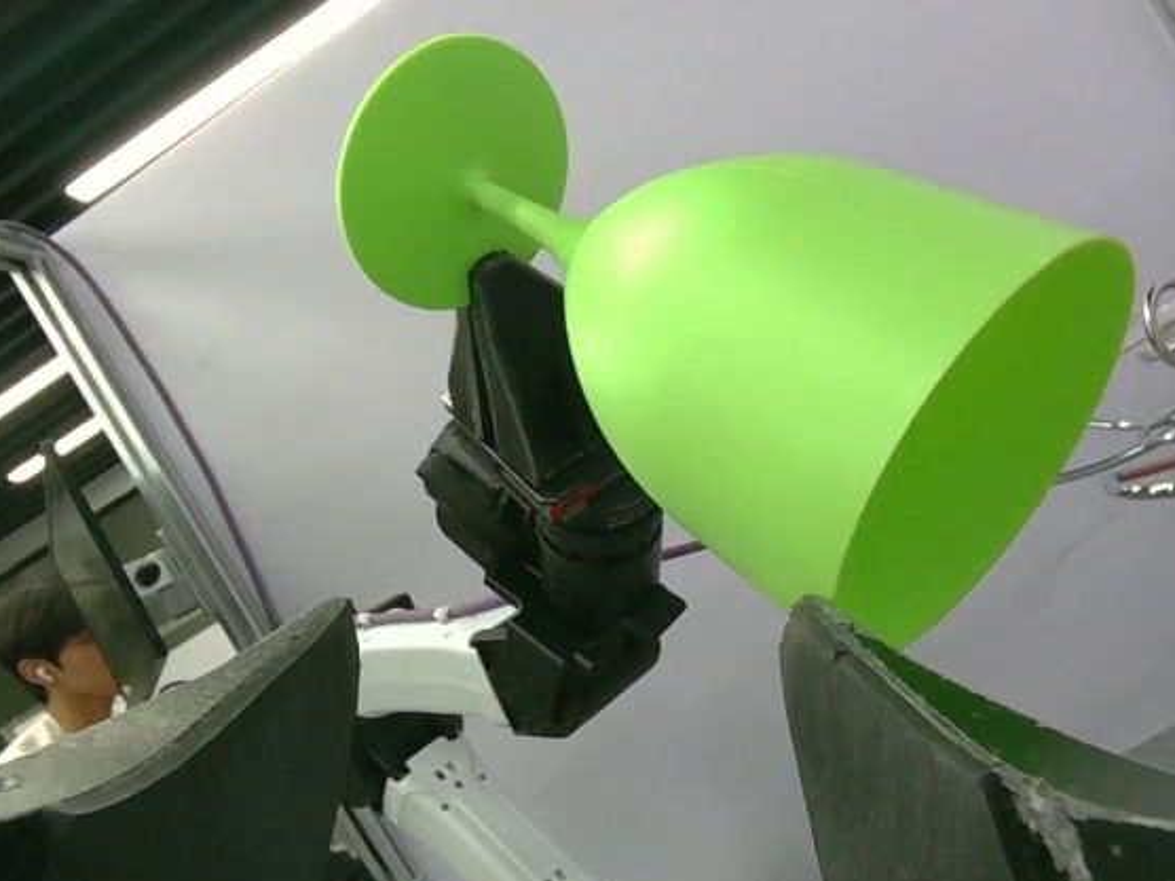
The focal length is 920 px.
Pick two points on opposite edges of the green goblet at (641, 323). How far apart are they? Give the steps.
True size ≈ 18.1 cm
Edge pixels: (344, 227), (1063, 460)
Apparent size = √((1063 - 344)² + (460 - 227)²) = 756 px
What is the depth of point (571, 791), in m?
0.89
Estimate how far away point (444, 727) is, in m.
0.65
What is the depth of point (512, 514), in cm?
42.6
